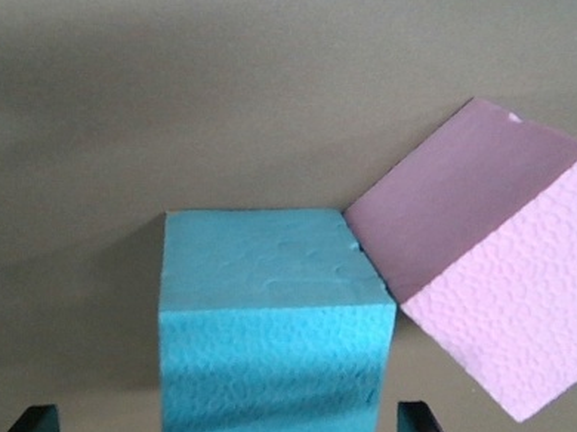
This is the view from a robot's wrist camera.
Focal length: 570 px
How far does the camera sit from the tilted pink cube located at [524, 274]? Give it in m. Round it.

The tilted pink cube located at [524, 274] appears at a camera distance of 0.14 m.

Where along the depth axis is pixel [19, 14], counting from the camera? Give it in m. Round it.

The z-distance from the camera to pixel [19, 14] is 0.15 m.

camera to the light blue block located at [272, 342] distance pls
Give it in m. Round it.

The light blue block located at [272, 342] sits 0.14 m from the camera.

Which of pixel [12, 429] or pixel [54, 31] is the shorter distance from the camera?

In the depth comparison of pixel [12, 429] and pixel [54, 31], the closer one is pixel [12, 429].

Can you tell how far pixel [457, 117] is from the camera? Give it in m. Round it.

Pixel [457, 117] has a depth from the camera of 0.19 m.

